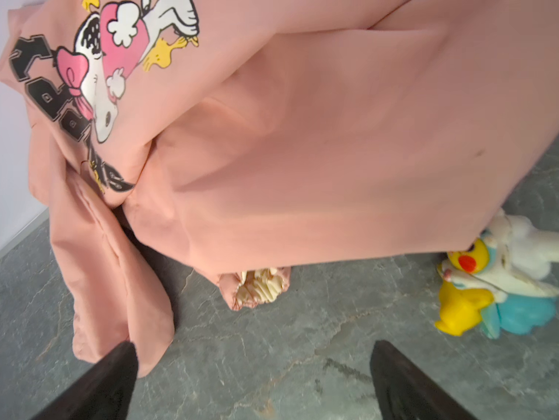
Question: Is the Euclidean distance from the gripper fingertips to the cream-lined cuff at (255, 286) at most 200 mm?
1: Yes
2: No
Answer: 1

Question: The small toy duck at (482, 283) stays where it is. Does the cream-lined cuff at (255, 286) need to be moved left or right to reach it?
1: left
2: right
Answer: 2

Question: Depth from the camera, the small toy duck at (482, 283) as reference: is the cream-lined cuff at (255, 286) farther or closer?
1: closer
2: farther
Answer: 2

